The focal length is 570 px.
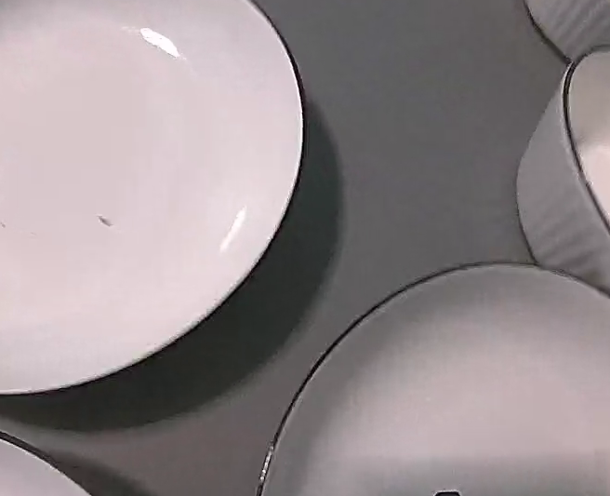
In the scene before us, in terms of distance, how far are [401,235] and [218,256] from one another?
0.072m

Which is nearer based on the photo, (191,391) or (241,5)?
(191,391)

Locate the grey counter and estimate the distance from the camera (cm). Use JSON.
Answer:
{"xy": [375, 117], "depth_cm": 23.7}

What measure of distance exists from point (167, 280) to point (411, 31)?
16.9cm

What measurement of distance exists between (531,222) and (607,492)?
0.113m

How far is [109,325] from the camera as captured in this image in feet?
0.572

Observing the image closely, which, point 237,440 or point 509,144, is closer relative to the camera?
point 237,440

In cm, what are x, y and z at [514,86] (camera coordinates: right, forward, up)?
(10.2, 26.2, 8.2)

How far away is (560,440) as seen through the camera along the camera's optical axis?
0.638ft

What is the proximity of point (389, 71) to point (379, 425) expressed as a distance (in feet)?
0.502

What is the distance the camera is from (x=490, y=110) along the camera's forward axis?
0.829 feet

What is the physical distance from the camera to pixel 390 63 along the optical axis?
0.819ft

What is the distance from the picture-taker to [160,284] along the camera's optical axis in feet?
0.604

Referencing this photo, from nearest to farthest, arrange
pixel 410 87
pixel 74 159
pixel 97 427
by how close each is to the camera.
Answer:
pixel 97 427 → pixel 74 159 → pixel 410 87

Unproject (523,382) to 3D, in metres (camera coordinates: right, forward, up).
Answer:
(0.081, 0.196, -0.047)

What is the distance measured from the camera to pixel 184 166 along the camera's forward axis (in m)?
0.203

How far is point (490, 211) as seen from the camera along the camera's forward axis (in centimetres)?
23.2

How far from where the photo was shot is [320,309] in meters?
0.201
